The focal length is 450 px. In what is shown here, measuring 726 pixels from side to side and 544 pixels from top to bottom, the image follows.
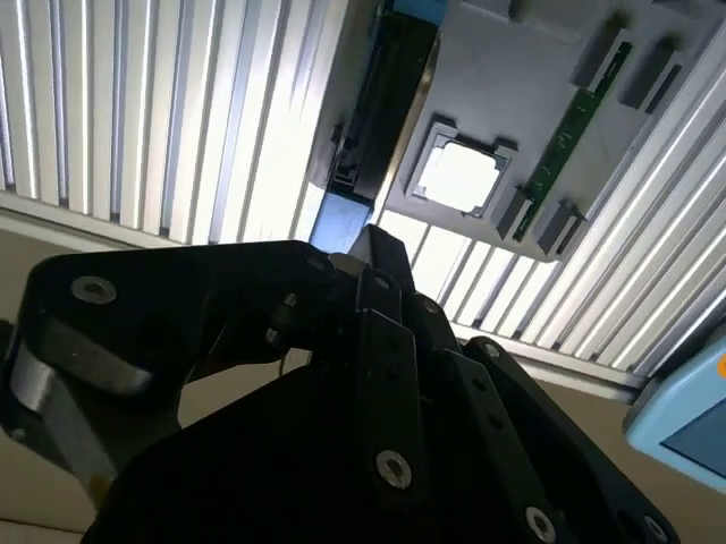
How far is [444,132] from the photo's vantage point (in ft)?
0.974

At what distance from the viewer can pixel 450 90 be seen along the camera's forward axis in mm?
291

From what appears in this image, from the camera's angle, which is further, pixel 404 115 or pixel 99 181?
pixel 99 181

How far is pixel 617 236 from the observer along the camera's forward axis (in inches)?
13.70

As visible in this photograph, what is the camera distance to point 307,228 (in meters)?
0.355

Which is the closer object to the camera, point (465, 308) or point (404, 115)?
point (404, 115)

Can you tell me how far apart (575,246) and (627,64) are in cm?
13.4

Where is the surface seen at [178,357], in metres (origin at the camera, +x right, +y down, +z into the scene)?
(-0.029, 0.014, 0.070)

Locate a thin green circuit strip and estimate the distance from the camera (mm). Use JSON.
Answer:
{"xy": [563, 143], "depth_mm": 292}

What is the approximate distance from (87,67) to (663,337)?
50.3 centimetres

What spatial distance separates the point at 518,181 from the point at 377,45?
0.198 meters

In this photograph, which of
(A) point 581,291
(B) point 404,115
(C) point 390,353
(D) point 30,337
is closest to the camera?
(D) point 30,337

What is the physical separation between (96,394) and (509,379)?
0.279 feet

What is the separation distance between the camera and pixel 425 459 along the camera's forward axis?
6.8 centimetres

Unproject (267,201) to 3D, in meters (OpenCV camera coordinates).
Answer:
(-0.073, -0.054, 0.345)

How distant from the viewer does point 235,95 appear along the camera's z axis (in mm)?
306

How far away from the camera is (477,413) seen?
3.25 inches

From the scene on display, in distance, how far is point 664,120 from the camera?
0.302 m
